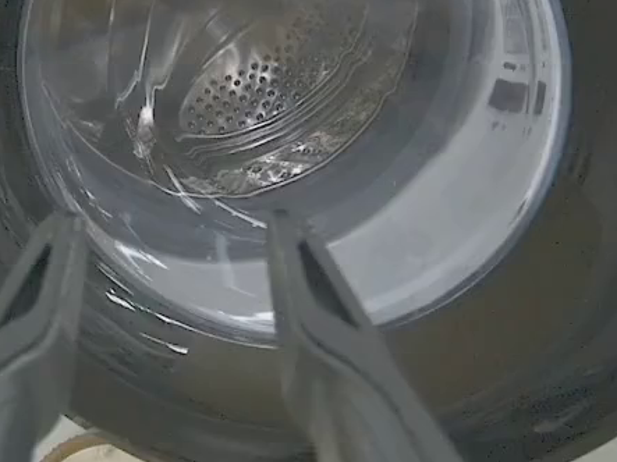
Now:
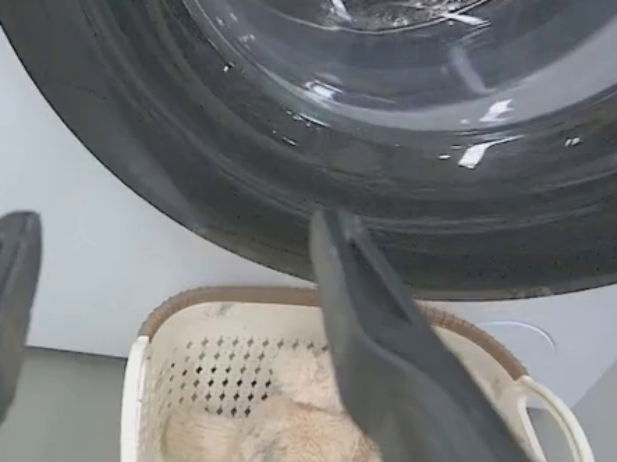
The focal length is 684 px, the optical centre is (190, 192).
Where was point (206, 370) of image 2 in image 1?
out of view
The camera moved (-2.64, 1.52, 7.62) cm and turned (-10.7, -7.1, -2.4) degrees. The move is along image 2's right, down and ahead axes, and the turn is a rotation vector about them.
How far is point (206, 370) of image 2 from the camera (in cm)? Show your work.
Match in image 1: out of view, so can't triangulate
Depth ≈ 57.5 cm
